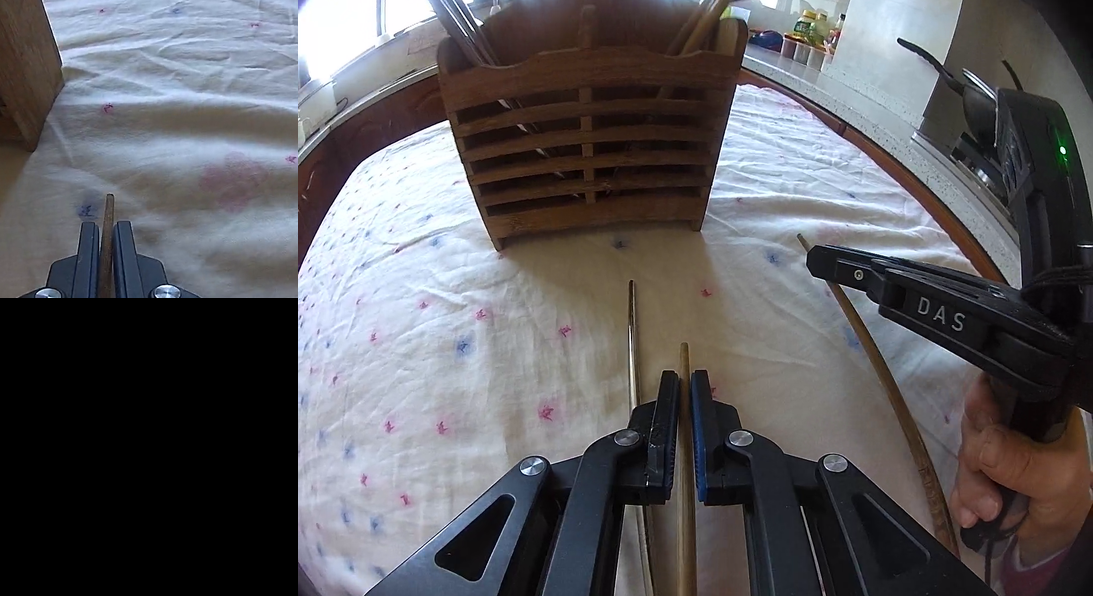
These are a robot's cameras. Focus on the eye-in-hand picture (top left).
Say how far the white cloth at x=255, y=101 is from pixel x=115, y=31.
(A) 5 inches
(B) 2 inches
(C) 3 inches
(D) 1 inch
(A) 5 inches
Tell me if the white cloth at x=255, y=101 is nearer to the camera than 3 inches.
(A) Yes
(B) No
(B) No
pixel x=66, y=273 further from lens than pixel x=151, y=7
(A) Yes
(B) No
(B) No
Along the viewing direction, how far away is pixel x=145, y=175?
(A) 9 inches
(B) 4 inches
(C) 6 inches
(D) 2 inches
(C) 6 inches
